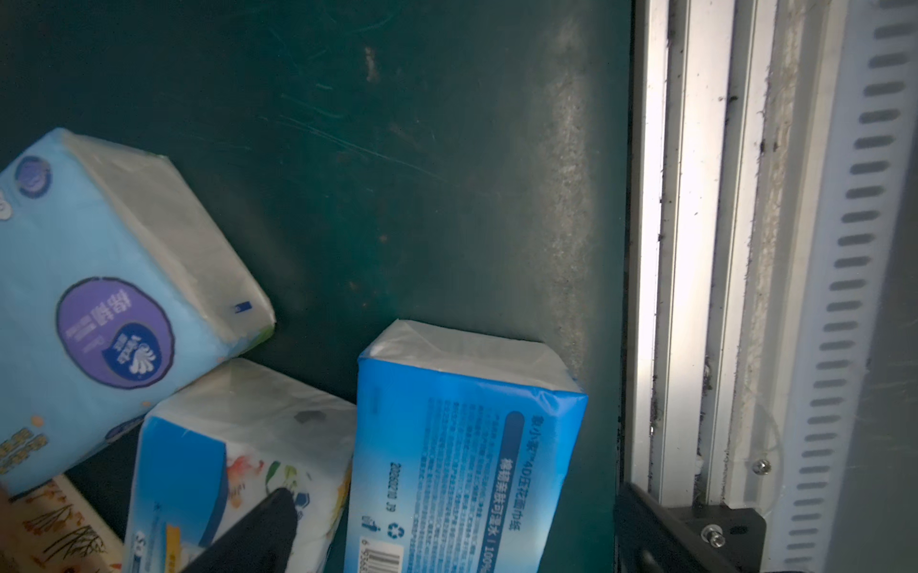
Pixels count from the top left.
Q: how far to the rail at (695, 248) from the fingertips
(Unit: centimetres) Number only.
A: 17.6
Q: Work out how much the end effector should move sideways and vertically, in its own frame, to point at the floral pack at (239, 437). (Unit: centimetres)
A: left 9.3 and down 2.3
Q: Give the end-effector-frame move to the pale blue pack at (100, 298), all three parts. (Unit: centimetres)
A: left 14.4, up 3.1 and forward 5.5
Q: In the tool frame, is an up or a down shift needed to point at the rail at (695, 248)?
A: up
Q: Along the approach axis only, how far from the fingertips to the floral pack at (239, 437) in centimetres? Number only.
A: 3.6
